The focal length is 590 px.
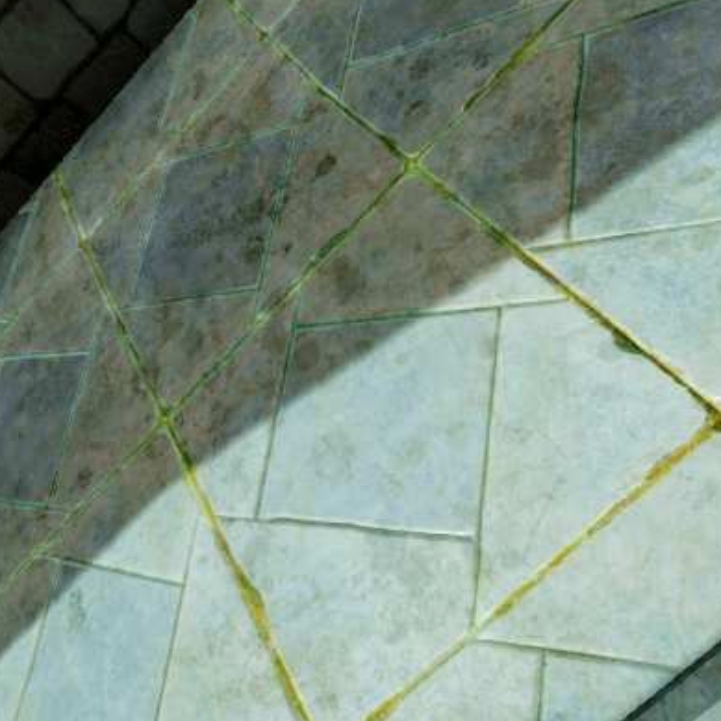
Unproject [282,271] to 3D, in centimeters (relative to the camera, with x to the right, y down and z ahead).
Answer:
(-25, -29, 206)

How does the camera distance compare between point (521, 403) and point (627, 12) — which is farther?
point (627, 12)

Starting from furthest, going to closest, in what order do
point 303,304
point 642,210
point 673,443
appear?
1. point 303,304
2. point 642,210
3. point 673,443

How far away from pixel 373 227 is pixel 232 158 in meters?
0.86

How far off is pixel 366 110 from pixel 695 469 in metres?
1.61

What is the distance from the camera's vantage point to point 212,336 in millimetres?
2117

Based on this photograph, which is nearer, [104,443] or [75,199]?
[104,443]

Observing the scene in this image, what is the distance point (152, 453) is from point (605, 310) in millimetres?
1500

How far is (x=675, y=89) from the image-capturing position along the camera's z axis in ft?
5.06

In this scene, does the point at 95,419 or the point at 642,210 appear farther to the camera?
the point at 95,419

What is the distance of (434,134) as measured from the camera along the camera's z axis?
76.3 inches

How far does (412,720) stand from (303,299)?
1257 mm

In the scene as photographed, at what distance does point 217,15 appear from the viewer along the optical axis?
299cm

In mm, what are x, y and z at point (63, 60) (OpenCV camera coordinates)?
(-1355, -1363, 3036)

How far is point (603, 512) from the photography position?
1.21 meters

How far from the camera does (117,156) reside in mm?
2977

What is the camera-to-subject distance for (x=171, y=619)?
5.61ft

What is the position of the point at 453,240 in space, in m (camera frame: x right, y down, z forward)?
(0.27, -0.33, 1.73)

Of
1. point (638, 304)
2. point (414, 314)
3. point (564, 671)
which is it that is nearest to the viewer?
point (564, 671)

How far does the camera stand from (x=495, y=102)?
185cm

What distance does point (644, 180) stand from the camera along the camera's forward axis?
1.48 meters

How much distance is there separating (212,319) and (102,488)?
70 cm

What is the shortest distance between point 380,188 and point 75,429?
145cm
